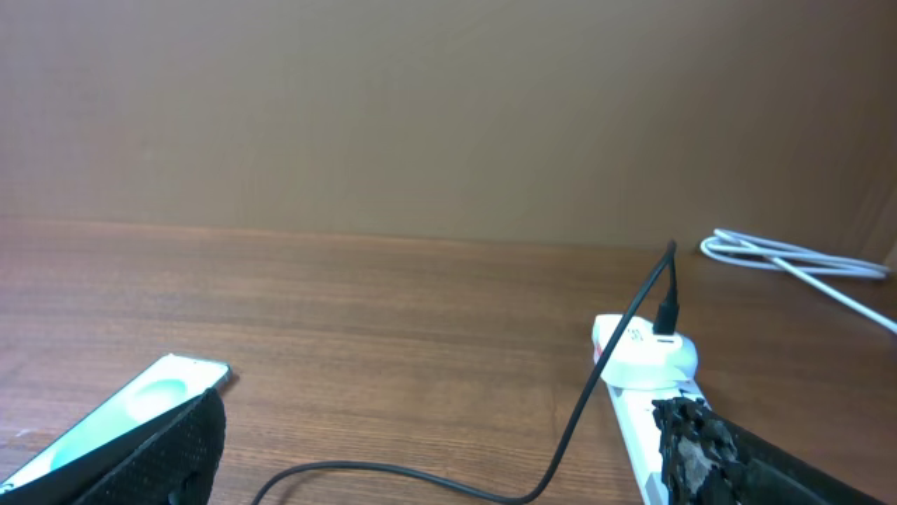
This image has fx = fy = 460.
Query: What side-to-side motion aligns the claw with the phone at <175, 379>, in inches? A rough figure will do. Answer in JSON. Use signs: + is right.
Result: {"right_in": -8}
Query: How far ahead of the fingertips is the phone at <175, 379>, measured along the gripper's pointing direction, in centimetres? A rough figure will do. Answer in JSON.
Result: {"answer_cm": 21}
